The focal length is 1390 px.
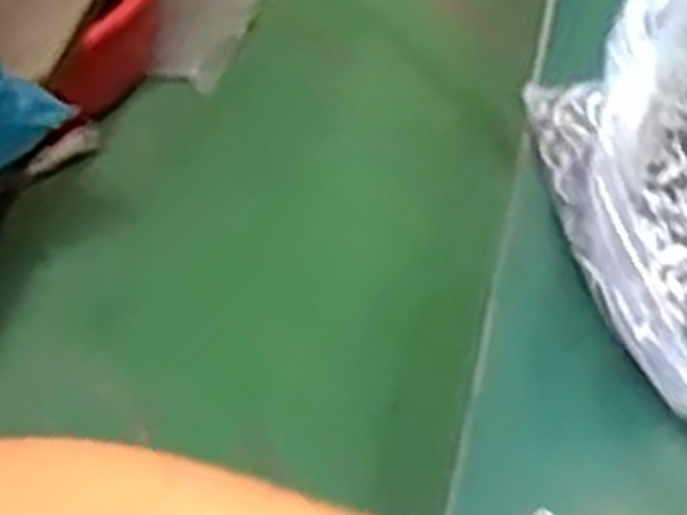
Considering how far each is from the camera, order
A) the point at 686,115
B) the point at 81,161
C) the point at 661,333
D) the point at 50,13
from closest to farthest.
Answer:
1. the point at 661,333
2. the point at 686,115
3. the point at 50,13
4. the point at 81,161

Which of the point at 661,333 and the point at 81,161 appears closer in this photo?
the point at 661,333

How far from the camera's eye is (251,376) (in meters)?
1.463

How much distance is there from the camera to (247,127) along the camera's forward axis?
1.641 metres

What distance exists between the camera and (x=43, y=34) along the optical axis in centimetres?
141.6

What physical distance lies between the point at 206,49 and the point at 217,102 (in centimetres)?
7.8

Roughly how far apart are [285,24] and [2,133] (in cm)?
52.7

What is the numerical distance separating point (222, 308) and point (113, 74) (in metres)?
0.329

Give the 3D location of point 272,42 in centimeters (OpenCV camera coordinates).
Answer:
(-8.5, -26.1, 169.9)

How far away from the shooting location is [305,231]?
5.146 ft

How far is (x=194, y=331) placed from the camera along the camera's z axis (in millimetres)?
1490

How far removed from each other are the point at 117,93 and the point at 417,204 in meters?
0.384

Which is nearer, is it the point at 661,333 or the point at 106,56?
the point at 661,333

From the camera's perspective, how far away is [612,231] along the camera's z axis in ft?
1.571

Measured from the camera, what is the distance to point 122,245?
1548 mm

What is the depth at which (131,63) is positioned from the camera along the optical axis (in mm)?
1661

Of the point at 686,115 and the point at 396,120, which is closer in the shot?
the point at 686,115

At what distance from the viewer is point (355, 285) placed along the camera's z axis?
1.524 meters

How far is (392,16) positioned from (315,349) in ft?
1.472

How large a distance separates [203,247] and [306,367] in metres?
0.188

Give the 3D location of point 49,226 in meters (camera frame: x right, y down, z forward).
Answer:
(-0.317, -0.034, 1.530)

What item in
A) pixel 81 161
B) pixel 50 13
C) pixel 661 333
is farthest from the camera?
pixel 81 161

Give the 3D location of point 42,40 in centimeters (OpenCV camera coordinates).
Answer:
(-30.0, -21.7, 141.5)
